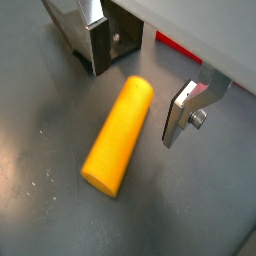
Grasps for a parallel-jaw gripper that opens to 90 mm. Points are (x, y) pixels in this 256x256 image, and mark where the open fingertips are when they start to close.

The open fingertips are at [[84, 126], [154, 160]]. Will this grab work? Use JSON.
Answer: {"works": true}

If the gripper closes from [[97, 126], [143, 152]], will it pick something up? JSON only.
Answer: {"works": true}

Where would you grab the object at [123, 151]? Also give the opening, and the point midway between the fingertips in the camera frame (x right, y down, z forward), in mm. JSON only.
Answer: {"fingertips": [[98, 120], [147, 147]], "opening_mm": 58, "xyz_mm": [-3, 4, 167]}

